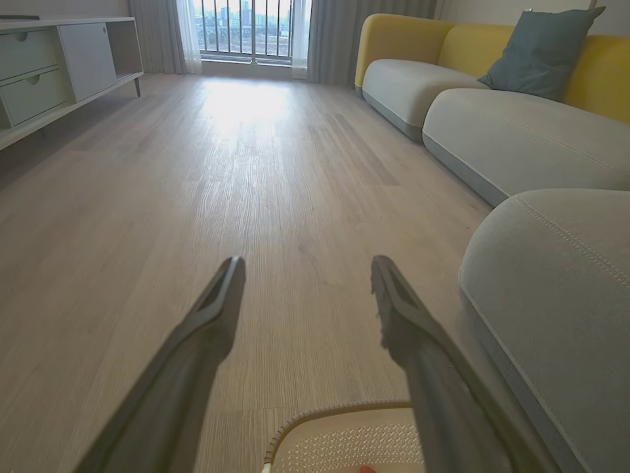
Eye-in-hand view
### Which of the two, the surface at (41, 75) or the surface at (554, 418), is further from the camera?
The surface at (41, 75)

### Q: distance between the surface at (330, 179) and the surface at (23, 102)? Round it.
114 centimeters

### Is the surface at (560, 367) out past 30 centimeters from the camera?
Yes

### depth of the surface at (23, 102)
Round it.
108 centimeters

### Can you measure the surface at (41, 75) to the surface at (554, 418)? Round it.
176 centimeters

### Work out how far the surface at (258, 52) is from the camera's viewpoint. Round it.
329 centimeters

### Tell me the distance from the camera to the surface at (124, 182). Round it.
119 centimeters

